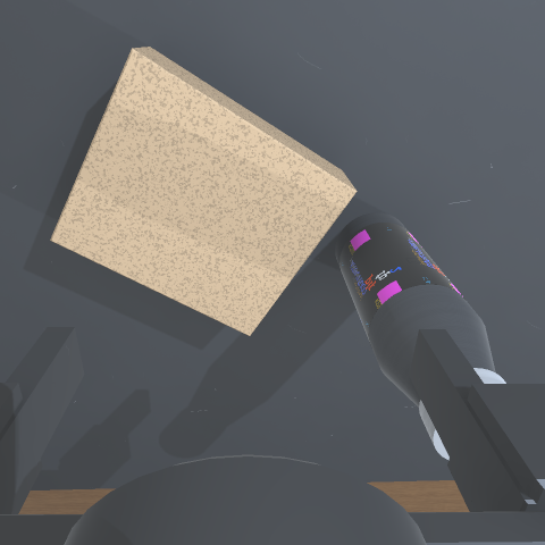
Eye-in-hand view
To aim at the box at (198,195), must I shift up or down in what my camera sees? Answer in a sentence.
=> Judging by the wrist camera, the tool tip reaches alignment with the box at (198,195) by moving up.
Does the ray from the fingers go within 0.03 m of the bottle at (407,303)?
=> No
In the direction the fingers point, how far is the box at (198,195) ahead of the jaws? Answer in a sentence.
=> For the fingertips to be even with the box at (198,195), the arm must advance 0.096 m.
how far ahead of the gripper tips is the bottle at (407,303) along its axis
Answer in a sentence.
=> Measured along the approach axis, the fingertips are short of the bottle at (407,303) by 0.044 m.
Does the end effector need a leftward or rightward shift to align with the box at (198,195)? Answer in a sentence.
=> In this image, the box at (198,195) sits on the gripper's left.
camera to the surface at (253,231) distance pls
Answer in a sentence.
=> The surface at (253,231) appears at a camera distance of 0.210 m.
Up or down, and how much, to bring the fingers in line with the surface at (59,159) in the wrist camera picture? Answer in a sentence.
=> Looking through the wrist camera, the vertical separation between the gripper's forward line and the surface at (59,159) is 0.026 m up.
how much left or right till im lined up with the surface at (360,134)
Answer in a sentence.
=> The TCP must translate sideways to align with the surface at (360,134), by 0.058 m right.
